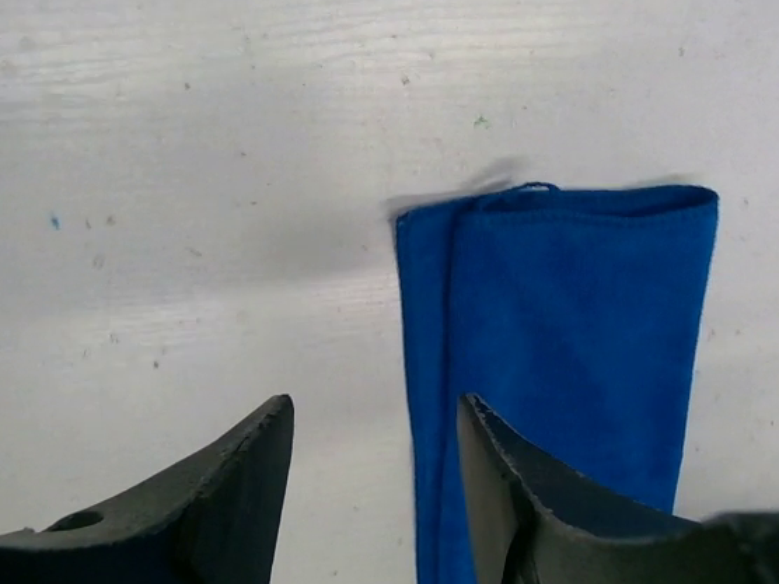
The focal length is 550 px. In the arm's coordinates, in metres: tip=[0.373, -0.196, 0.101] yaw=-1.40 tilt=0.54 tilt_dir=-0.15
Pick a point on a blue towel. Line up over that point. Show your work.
Blue towel: pixel (552, 303)
Spot straight below the gripper: (348, 306)
Error right in the picture ≈ 0.088 m
Error up in the picture ≈ -0.002 m
Picture right, in the arm's axes = (cos(yaw), sin(yaw)) = (cos(-1.40), sin(-1.40)) = (0.170, -0.985)
Picture up, in the arm's axes = (-sin(yaw), cos(yaw)) = (0.985, 0.170)
Move = error right × picture right + error up × picture up = 0.088 × (0.170, -0.985) + (-0.002) × (0.985, 0.170) = (0.013, -0.087) m
New position = tip + move = (0.373, -0.196) + (0.013, -0.087) = (0.386, -0.283) m
Distance to move = √(0.013² + (-0.087)²) = 0.088 m
Already lined up (within 0.02 m)? 0.088 ≥ 0.02, so no
